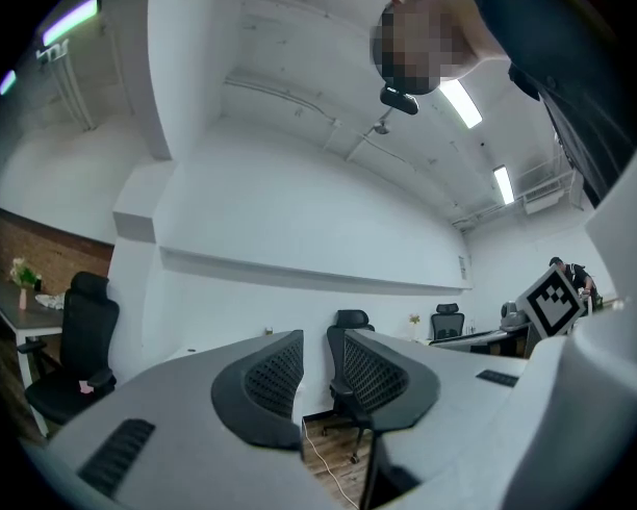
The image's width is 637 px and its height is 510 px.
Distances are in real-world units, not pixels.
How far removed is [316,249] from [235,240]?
694 millimetres

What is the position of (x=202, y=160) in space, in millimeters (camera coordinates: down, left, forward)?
(-868, 1083, 1144)

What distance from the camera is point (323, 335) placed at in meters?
1.411

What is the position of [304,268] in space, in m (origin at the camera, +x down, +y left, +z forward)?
(0.112, 0.121, 1.338)

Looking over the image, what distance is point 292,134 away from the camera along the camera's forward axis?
65.79 inches

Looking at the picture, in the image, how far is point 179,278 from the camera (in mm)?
1017

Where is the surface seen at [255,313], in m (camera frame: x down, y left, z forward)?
(0.487, 0.523, 1.216)

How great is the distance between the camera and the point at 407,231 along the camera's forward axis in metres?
2.178

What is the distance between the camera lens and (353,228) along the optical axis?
1697mm

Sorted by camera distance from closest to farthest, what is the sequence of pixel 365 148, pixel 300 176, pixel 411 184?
pixel 300 176
pixel 365 148
pixel 411 184

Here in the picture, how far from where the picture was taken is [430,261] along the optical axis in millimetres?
2296

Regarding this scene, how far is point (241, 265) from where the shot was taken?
125.7 centimetres

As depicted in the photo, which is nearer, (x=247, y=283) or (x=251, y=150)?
(x=247, y=283)

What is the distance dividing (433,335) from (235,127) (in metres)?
4.088

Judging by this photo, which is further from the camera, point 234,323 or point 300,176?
point 300,176

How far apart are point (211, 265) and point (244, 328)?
22.47 inches

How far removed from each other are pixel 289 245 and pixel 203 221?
0.727 m

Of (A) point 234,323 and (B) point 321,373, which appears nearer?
(A) point 234,323

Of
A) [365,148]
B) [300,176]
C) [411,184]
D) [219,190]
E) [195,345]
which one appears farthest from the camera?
[411,184]

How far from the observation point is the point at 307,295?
1443 mm

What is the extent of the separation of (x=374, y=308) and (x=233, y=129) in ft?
8.569

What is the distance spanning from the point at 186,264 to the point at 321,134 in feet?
6.534

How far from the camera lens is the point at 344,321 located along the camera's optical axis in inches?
56.54
